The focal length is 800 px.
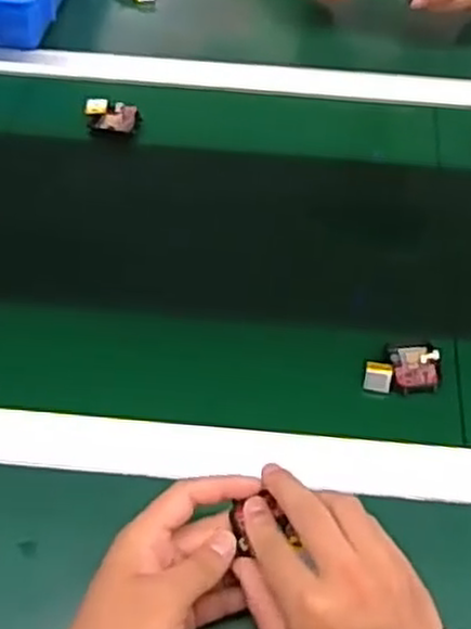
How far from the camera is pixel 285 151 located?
77.1 cm

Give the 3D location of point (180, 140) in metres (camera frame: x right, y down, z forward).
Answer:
(-0.053, -0.168, 0.776)

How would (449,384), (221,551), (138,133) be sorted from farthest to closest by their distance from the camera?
1. (138,133)
2. (449,384)
3. (221,551)

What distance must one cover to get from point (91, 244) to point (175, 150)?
123 millimetres

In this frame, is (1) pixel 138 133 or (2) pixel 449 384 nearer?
(2) pixel 449 384

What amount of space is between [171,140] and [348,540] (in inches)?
18.91

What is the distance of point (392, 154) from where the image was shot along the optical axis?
76.1cm

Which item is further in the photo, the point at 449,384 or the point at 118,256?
the point at 118,256

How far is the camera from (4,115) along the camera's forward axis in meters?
0.77

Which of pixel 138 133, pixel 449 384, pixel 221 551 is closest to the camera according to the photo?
pixel 221 551

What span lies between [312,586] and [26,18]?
637 millimetres

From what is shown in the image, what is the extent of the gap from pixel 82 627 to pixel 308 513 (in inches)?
4.99

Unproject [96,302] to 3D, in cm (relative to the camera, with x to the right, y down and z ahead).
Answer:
(-13.7, -1.3, 80.5)

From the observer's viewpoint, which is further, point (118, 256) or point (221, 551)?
point (118, 256)

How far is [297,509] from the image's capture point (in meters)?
0.42

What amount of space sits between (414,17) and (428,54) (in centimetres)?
4.5

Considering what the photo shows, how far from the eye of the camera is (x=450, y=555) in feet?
1.66

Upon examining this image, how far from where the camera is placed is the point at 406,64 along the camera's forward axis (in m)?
0.92

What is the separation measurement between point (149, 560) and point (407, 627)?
136 mm

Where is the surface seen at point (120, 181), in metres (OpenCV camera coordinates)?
(-0.109, -0.127, 0.769)

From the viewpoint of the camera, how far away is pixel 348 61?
0.94m

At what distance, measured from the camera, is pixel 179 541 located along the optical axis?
448mm

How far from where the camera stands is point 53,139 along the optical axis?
2.483ft
